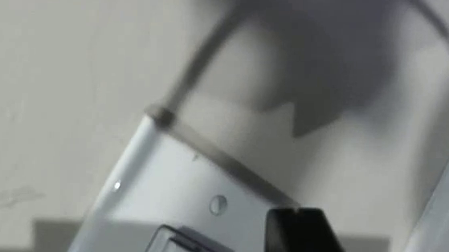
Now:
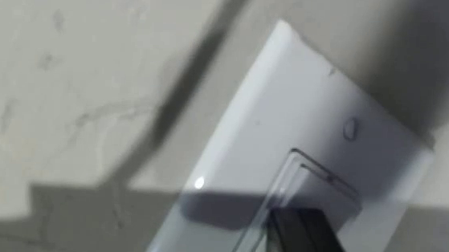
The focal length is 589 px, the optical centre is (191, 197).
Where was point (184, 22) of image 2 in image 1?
[56, 123]
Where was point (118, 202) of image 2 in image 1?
out of view
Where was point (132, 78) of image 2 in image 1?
[10, 172]
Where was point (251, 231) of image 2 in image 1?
out of view
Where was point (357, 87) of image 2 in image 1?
[220, 169]
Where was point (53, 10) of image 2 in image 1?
out of view
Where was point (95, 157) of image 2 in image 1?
out of view
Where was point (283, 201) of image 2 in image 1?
out of view
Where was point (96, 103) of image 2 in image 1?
out of view
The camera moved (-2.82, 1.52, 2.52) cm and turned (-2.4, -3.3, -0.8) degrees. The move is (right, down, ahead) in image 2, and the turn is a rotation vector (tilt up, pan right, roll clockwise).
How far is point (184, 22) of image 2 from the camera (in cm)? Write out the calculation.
Match in image 1: (56, 123)
Lens distortion: small
Without the rotation = (56, 123) rotated by (2.4, 3.3, 0.8) degrees = (92, 97)
Parallax in x = 92 - 184 = -92 px
Pixels from centre = 92 - 191 = -99 px
Depth = (focal length * move right - pixels from centre * move ahead) / parallax = (589 * (-2.82) - (-99) * 2.52) / (-92) = (-1660.98 - (-249.48)) / (-92) = -1411.5 / (-92) = 15.3 cm
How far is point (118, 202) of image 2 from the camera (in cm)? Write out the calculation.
Match in image 1: out of view, so can't triangulate
Depth by eye ≈ 15.6 cm
